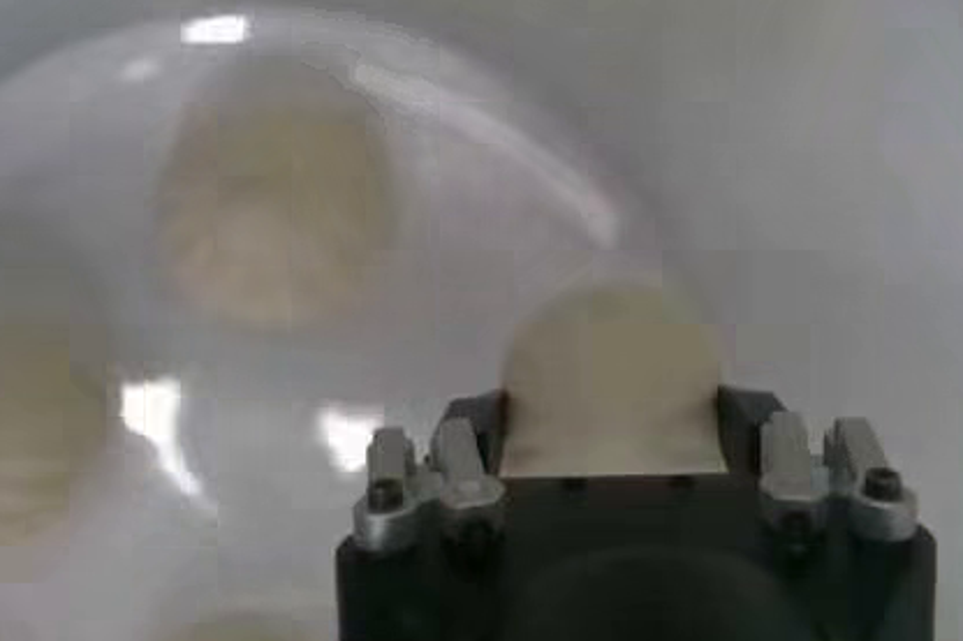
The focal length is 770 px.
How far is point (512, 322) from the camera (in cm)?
31.2
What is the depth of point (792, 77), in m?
0.353
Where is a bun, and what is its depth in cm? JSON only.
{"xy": [612, 378], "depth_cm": 23.2}
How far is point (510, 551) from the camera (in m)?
0.144
